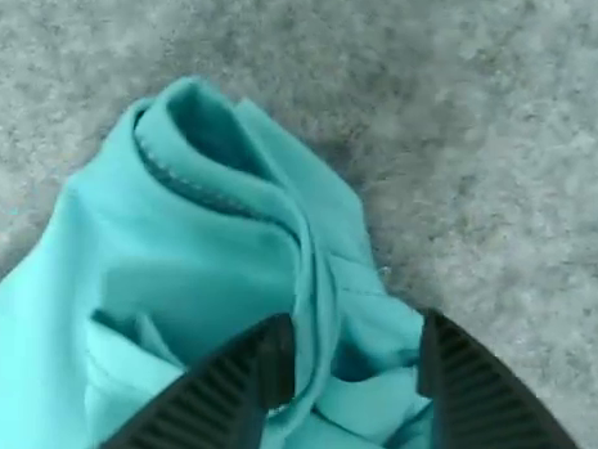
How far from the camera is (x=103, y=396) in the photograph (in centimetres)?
14.8

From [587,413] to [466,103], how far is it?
10.2 centimetres

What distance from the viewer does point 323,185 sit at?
0.470ft

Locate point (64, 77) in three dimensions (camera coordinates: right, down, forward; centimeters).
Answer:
(-6.7, -4.2, 17.2)

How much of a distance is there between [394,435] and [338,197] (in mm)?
63

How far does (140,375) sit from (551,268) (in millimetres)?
120

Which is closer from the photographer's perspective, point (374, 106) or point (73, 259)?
point (73, 259)

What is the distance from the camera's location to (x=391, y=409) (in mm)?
142

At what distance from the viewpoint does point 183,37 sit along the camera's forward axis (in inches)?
6.66

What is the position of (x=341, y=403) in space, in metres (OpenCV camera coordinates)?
(0.010, 0.043, 0.140)

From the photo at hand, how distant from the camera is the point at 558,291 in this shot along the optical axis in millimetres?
172

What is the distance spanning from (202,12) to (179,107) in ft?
0.144

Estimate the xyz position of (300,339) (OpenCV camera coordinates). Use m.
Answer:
(0.000, 0.026, 0.132)

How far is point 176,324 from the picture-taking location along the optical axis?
0.484 ft

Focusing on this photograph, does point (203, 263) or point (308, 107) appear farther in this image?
point (308, 107)

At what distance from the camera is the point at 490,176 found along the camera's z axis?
0.170m

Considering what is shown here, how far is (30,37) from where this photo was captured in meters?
0.171

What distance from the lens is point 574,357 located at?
174 millimetres

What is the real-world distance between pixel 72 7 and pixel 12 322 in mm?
88

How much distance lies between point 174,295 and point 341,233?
0.145 feet

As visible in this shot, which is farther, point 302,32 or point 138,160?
point 302,32
